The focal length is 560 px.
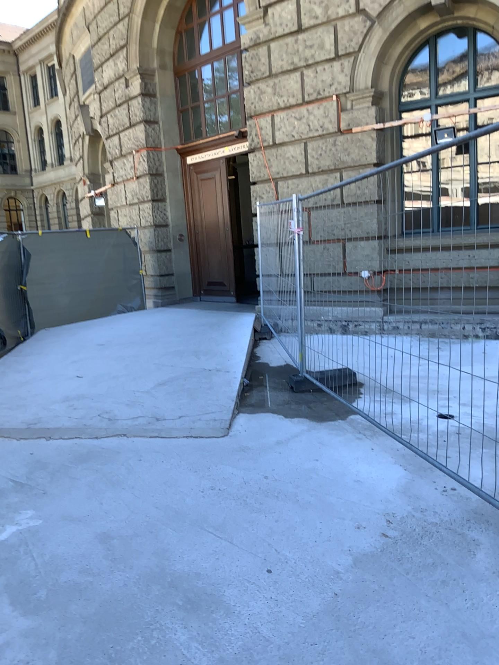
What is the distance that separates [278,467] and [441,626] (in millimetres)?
1706

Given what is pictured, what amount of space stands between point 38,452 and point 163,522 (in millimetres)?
1672

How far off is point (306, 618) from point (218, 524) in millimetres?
871

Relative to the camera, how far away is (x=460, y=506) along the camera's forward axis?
9.91ft

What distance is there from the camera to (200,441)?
170 inches

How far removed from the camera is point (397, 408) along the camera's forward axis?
4781 mm

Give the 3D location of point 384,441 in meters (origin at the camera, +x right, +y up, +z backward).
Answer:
(1.00, -0.83, -4.16)

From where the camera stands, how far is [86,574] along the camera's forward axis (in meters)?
2.53

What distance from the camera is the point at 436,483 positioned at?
3.35 m

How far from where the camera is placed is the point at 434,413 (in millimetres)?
4445

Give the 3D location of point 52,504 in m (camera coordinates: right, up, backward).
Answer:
(-1.18, -1.03, -3.30)

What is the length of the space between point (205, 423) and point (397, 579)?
250 cm

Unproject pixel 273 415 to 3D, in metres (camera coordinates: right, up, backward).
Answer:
(0.20, -0.74, -4.86)

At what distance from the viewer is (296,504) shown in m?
3.14

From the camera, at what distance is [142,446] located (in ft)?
13.9

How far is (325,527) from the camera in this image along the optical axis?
9.36 feet

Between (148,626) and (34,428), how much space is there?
299 centimetres
